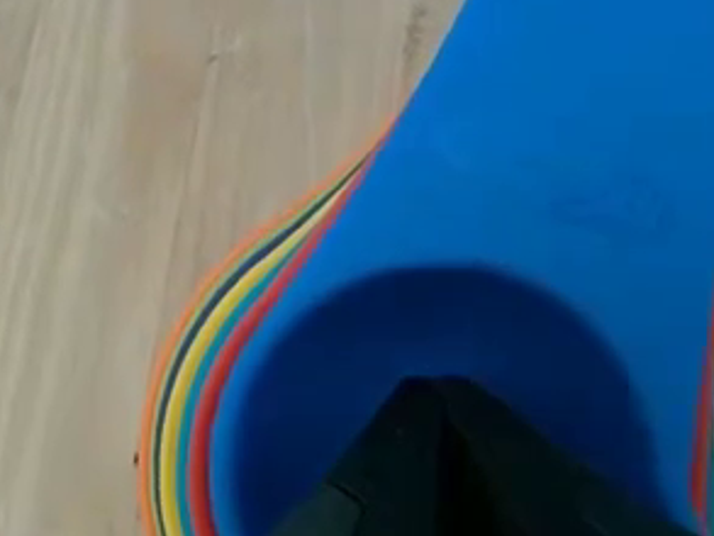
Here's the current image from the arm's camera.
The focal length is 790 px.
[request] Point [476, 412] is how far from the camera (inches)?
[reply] 3.6 in
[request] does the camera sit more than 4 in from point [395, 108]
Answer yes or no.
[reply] yes
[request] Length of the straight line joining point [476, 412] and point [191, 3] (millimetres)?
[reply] 138 mm
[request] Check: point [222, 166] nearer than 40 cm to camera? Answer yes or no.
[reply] yes
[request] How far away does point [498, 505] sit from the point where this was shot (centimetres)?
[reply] 7.0 cm
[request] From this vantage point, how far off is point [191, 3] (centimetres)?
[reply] 19.0 cm
